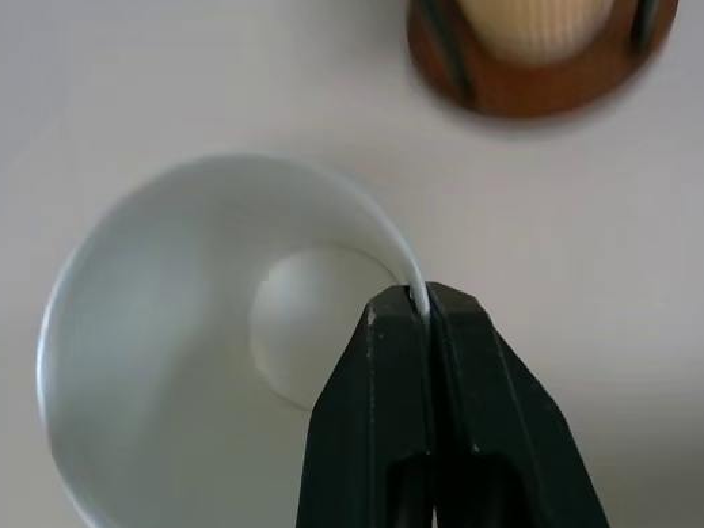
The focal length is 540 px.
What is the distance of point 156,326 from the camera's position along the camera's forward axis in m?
0.12

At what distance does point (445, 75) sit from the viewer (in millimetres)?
234

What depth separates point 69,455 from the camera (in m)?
0.09

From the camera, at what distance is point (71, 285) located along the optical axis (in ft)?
0.33

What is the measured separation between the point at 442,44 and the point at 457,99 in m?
0.04

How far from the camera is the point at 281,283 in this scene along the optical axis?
0.15 meters

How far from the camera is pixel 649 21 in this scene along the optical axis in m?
0.19

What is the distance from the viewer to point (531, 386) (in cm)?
6.6

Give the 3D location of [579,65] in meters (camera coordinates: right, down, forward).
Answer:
(0.093, -0.081, 0.215)

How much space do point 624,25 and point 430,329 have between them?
194 mm

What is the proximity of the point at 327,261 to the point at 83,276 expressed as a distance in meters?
0.07

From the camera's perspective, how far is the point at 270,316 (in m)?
0.15

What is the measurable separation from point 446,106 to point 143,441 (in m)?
0.18

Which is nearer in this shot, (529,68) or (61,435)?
(61,435)

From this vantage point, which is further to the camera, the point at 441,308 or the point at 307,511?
the point at 441,308

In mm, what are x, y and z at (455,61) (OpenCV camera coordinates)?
(39, -76, 199)

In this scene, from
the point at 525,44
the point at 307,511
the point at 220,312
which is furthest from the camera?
the point at 525,44

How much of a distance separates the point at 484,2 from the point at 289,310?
13.2cm

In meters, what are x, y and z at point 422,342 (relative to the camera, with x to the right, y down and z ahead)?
(0.010, 0.011, 0.072)

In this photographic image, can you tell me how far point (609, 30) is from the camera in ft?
0.69

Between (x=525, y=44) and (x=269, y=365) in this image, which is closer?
(x=269, y=365)

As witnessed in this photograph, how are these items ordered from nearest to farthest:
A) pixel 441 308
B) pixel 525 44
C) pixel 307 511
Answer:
pixel 307 511
pixel 441 308
pixel 525 44

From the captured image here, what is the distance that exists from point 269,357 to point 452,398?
9.9 cm
